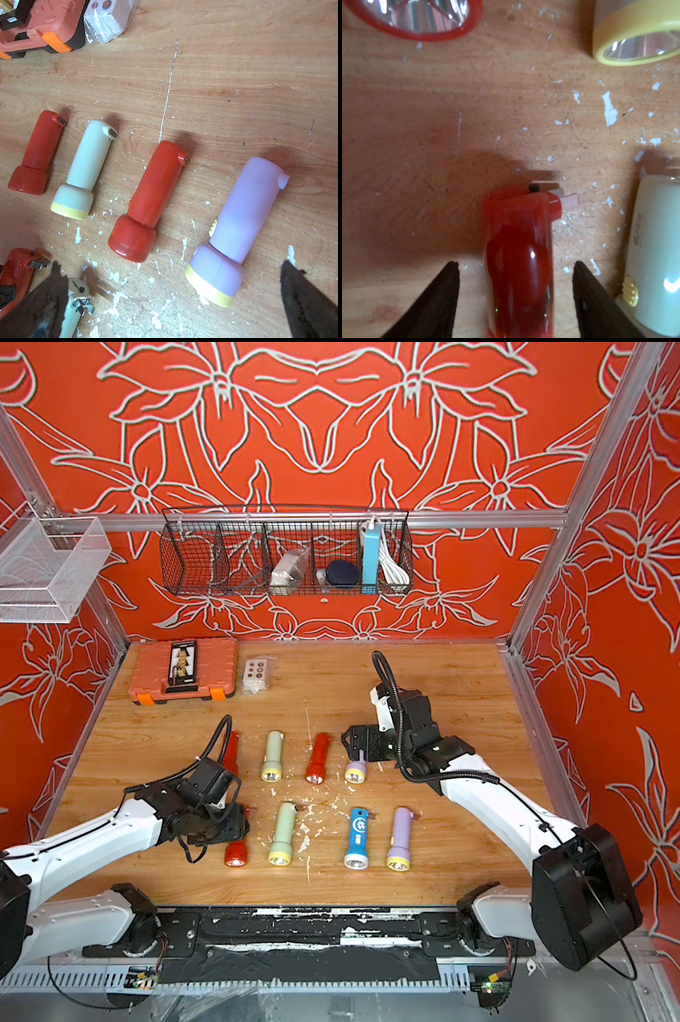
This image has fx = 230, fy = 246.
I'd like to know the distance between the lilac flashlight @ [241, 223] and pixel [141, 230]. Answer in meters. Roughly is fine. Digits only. 0.10
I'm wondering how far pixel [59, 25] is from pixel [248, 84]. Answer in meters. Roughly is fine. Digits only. 0.32
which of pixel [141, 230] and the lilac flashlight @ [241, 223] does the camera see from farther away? pixel [141, 230]
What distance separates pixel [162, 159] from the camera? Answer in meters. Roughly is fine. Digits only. 0.25
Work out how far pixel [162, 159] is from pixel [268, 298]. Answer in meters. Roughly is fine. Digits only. 0.16
